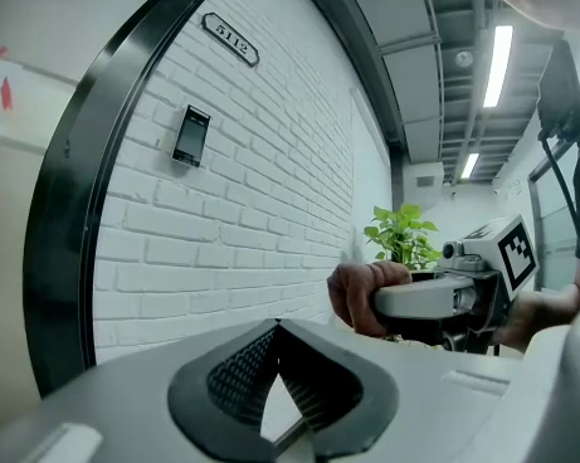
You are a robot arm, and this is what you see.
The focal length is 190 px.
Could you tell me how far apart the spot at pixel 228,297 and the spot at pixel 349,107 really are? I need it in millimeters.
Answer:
1783
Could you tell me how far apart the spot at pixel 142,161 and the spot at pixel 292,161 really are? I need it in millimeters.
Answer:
581
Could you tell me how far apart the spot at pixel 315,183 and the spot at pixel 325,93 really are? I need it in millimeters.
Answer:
693
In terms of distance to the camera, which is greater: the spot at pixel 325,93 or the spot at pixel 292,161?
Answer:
spot at pixel 325,93
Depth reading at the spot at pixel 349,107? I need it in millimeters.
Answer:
1499
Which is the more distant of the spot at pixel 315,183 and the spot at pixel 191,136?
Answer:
spot at pixel 315,183
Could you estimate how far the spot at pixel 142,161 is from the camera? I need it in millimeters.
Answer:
336
